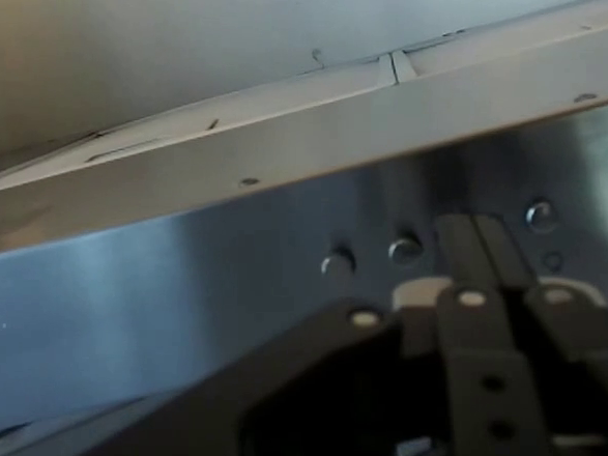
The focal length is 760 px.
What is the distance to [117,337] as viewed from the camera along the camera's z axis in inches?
8.26

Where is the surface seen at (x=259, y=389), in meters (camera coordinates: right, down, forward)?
(-0.006, 0.021, 0.104)

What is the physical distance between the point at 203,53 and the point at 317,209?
0.498 meters

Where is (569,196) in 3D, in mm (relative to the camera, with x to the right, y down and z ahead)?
(66, -8, 187)

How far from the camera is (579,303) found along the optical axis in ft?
0.413

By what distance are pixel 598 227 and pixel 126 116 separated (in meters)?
0.554

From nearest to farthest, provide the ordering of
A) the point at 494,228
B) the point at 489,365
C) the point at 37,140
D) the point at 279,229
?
1. the point at 489,365
2. the point at 494,228
3. the point at 279,229
4. the point at 37,140

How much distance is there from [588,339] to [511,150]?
8.1cm

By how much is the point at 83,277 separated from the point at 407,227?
87mm

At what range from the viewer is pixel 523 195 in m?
0.188

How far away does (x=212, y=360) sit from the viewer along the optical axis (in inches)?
8.20

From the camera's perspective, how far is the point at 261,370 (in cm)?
10.8

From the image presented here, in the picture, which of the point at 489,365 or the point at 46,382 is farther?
the point at 46,382

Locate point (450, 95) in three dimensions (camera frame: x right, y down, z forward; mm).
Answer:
(50, -45, 255)

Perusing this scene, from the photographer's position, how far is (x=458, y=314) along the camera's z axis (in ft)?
0.402

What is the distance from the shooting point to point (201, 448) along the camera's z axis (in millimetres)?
95

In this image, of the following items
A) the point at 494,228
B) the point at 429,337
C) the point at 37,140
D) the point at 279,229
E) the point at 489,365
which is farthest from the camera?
the point at 37,140

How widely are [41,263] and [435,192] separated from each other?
106 millimetres

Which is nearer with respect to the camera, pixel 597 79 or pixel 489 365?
pixel 489 365

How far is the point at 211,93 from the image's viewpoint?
0.671 metres

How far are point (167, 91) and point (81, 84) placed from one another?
3.05 inches

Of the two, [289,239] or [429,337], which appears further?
[289,239]

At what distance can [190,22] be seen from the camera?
655 mm
